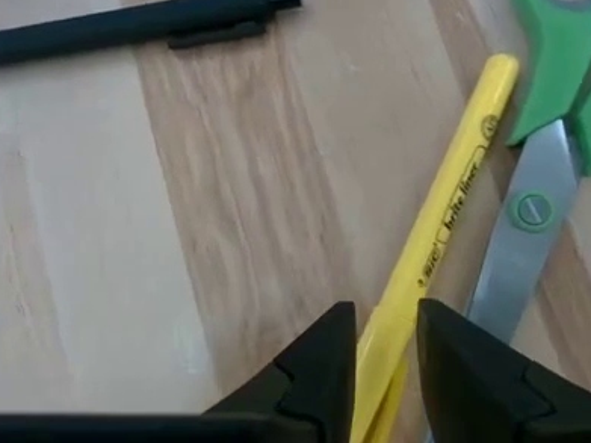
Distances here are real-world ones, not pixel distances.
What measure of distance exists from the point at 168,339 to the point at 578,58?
13.6cm

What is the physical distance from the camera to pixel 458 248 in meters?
0.130

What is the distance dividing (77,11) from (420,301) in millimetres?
141

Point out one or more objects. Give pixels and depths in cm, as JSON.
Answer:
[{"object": "green-handled scissors", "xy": [555, 56], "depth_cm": 12.4}, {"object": "yellow pen", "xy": [449, 189], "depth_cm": 12.5}]

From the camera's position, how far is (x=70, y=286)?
15.2 centimetres

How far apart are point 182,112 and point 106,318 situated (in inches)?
2.56

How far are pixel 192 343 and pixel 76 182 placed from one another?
6.2 centimetres

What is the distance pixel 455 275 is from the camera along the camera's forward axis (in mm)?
129

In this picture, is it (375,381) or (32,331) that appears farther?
(32,331)

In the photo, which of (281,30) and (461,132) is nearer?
(461,132)

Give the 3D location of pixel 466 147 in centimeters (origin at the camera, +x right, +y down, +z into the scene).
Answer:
(4.5, -1.9, 12.6)

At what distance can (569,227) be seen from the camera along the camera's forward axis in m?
0.125

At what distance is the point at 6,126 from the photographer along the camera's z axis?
16.4cm

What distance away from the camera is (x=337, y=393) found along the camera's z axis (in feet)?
0.224

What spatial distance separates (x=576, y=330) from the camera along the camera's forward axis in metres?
0.120

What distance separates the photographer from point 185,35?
6.04 inches

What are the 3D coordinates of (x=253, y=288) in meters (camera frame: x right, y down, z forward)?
(-0.012, 0.019, 0.140)
